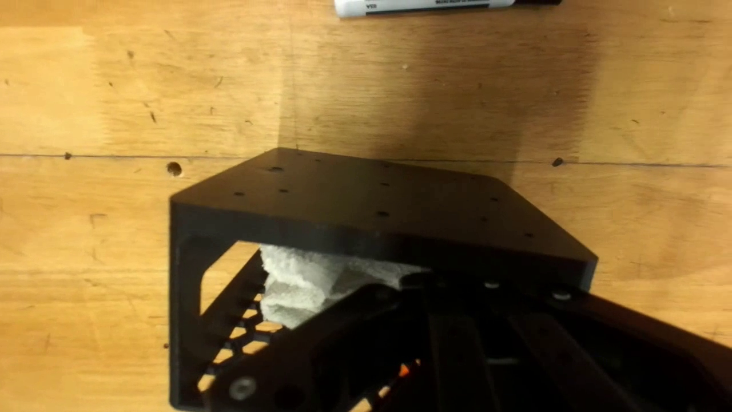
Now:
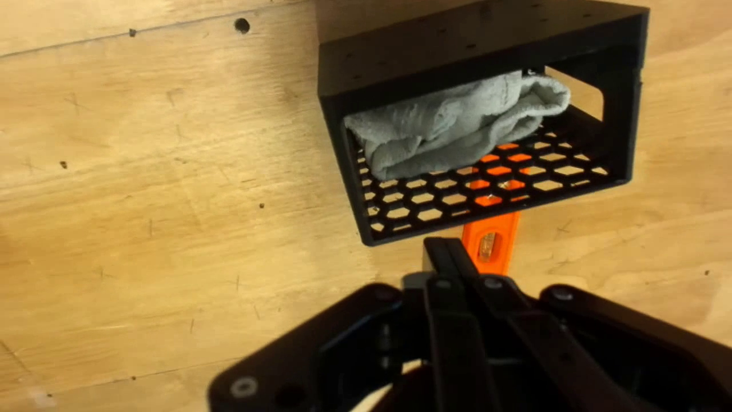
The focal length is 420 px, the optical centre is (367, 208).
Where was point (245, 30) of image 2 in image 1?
[176, 173]
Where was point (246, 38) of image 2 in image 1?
[176, 180]
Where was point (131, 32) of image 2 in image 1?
[67, 155]
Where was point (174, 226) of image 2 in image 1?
[71, 346]
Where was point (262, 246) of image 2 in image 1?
[159, 388]
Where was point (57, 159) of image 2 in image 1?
out of view
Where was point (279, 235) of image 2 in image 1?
hidden
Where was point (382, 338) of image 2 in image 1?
on the gripper
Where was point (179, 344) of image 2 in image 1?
out of view
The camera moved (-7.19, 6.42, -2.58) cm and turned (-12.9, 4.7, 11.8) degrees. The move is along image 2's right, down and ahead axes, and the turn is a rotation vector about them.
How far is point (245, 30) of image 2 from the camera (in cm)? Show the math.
Same point in image 1: (176, 173)
Lens distortion: small
Without the rotation = (176, 173) rotated by (12.9, -4.7, -11.8) degrees = (111, 119)
Disparity in x = 111 − 245 = -134 px
Pixels from centre = 111 − 367 = -256 px
Depth = (focal length × move right − pixels from centre × move ahead) ÷ disparity = (420 × (-7.19) − (-256) × (-2.58)) ÷ (-134) = (-3019.8 − 660.48) ÷ (-134) = -3680.28 ÷ (-134) = 27.5 cm
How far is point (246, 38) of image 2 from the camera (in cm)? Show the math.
Same point in image 1: (176, 180)
Lens distortion: small
Without the rotation = (176, 180) rotated by (12.9, -4.7, -11.8) degrees = (114, 127)
Disparity in x = 114 − 246 = -132 px
Pixels from centre = 114 − 367 = -253 px
Depth = (focal length × move right − pixels from centre × move ahead) ÷ disparity = (420 × (-7.19) − (-253) × (-2.58)) ÷ (-132) = (-3019.8 − 652.74) ÷ (-132) = -3672.54 ÷ (-132) = 27.8 cm
